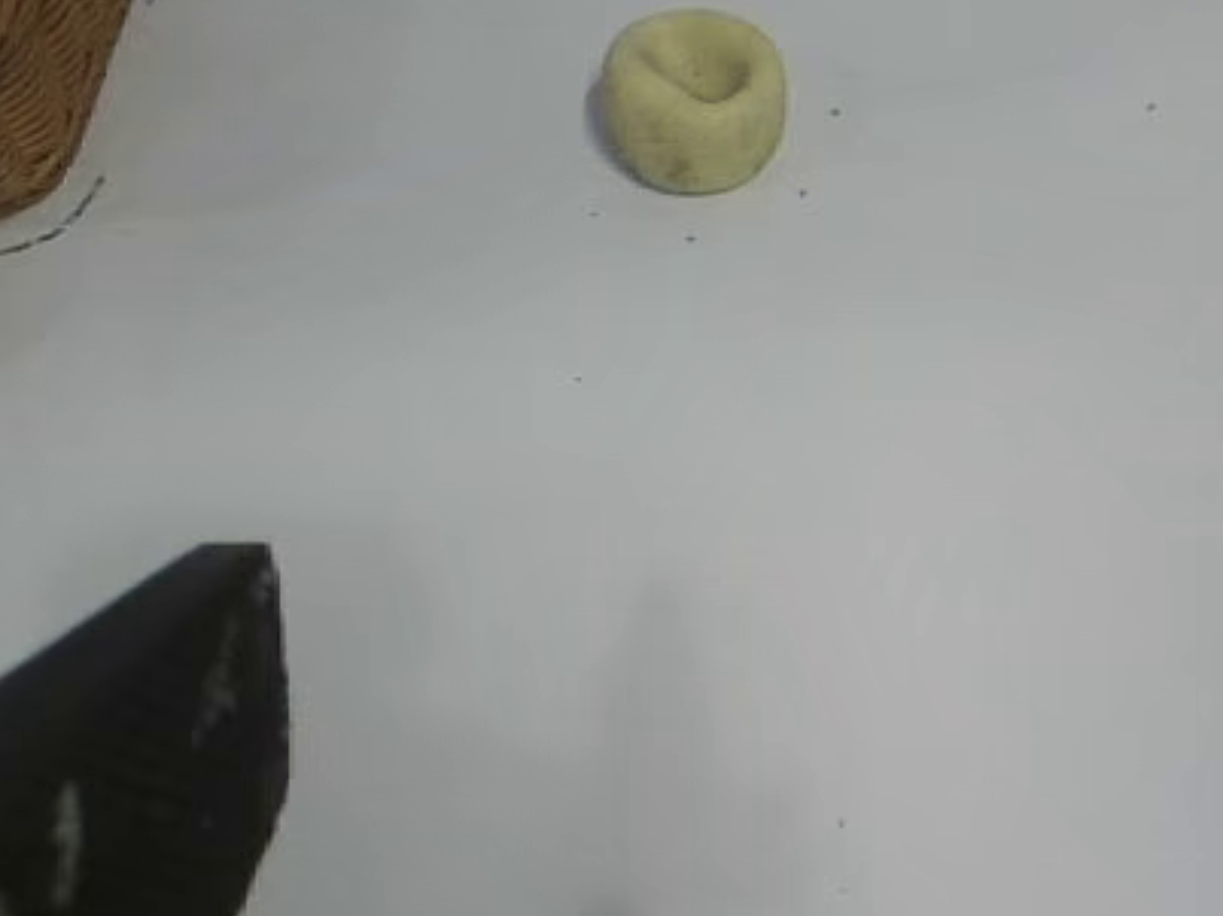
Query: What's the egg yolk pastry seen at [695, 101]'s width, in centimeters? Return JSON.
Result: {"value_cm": 6.0}
